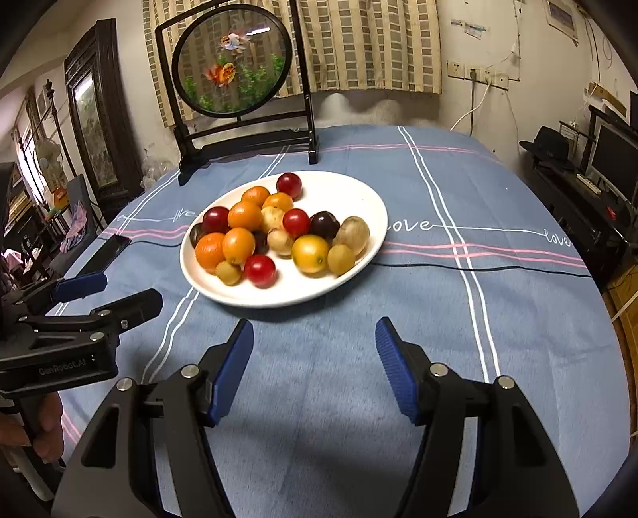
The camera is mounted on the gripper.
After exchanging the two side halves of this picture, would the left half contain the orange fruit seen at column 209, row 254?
no
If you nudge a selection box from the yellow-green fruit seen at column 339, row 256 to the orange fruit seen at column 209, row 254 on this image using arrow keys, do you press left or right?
left
